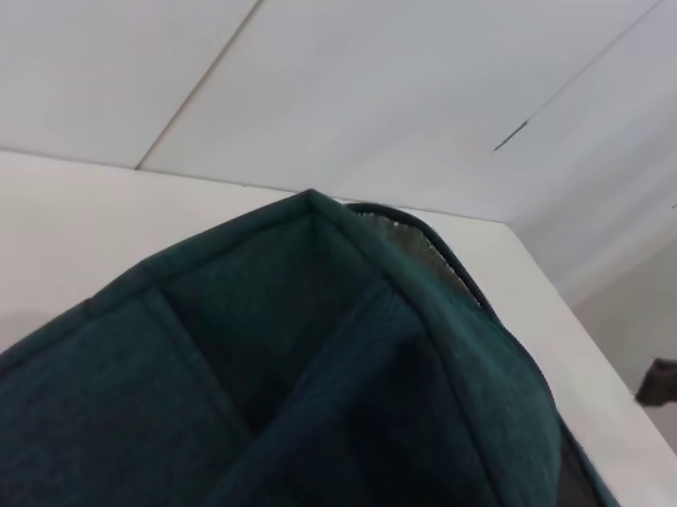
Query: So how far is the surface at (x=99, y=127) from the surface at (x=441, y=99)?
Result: about 284 mm
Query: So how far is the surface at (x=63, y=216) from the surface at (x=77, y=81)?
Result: about 77 mm
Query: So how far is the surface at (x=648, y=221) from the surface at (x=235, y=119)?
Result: about 1104 mm
